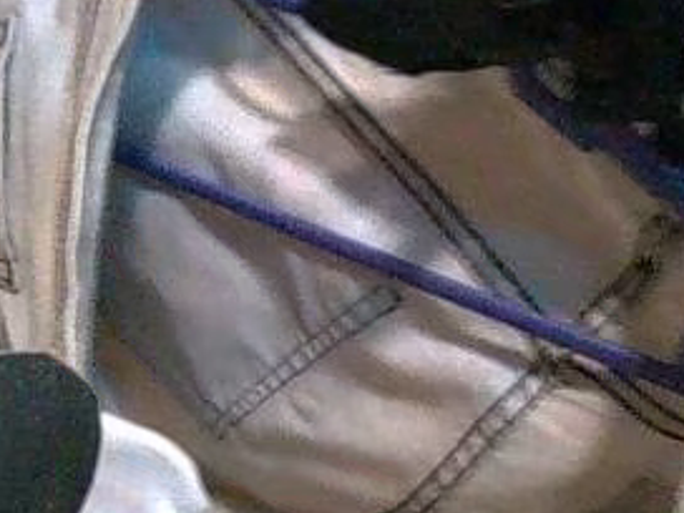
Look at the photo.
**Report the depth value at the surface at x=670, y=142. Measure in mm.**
256 mm

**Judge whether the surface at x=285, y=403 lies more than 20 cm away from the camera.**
Yes

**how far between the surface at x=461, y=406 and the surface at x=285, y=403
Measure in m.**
0.064 m

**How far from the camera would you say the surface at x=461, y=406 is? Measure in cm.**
32.8 cm

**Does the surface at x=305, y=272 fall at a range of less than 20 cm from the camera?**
No

